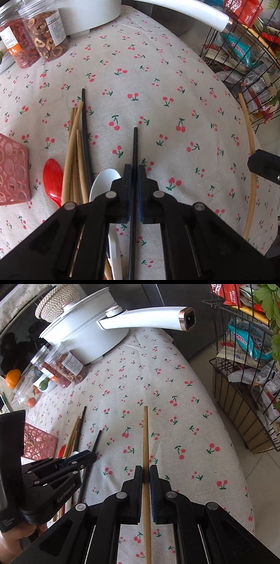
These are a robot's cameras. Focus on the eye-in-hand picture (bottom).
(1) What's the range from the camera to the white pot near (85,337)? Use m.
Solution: Depth: 0.249 m.
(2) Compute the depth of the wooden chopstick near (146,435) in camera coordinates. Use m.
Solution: Its depth is about 0.144 m.
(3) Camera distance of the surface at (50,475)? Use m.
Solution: Depth: 0.119 m.
